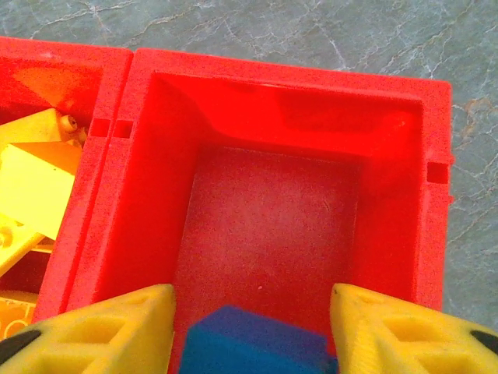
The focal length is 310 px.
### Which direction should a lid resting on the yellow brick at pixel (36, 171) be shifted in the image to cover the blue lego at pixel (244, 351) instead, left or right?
right

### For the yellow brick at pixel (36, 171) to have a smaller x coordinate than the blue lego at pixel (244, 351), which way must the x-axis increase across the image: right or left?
right

